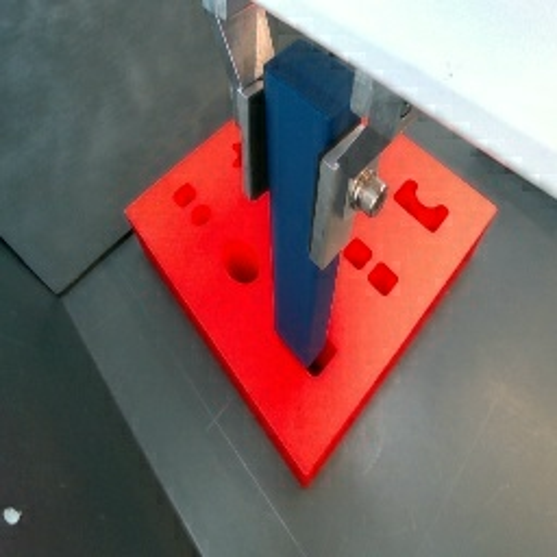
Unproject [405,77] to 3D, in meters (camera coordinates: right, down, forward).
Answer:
(0.028, -0.032, 0.071)

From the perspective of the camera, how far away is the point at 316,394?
0.749ft

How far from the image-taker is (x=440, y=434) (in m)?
0.260

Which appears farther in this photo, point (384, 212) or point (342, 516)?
point (384, 212)

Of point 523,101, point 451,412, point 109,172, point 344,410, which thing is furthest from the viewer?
point 109,172

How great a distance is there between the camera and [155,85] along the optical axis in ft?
1.164

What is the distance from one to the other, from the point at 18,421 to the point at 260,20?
0.201m

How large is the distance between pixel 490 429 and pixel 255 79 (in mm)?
259

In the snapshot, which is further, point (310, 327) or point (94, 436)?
point (94, 436)

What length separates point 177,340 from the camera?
0.306 meters

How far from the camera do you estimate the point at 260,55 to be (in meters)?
0.134

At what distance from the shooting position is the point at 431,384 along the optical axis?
276mm

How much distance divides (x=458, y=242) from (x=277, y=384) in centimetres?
16.8

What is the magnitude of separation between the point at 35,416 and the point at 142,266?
0.156m

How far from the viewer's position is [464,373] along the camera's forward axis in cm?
27.8

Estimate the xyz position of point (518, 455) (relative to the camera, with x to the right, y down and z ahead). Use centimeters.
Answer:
(18.4, 9.8, 25.1)

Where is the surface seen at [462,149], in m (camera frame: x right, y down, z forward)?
(0.214, -0.111, 0.380)

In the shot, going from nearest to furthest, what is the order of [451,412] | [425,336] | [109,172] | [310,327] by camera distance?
[310,327] < [451,412] < [425,336] < [109,172]

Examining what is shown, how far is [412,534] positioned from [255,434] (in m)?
0.123

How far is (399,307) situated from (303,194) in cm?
13.9

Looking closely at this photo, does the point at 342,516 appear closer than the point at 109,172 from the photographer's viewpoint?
Yes

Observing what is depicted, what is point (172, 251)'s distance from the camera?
284 mm

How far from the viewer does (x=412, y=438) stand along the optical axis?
0.854 ft
